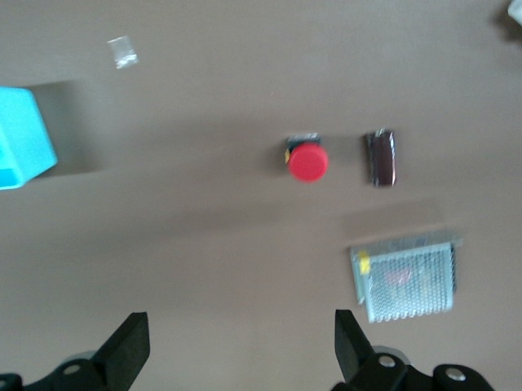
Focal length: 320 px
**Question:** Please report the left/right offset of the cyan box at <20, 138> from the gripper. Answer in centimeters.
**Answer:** Left by 26.1 centimeters

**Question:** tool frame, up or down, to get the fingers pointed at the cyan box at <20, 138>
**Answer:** Up

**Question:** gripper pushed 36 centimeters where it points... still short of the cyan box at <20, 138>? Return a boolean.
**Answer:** False

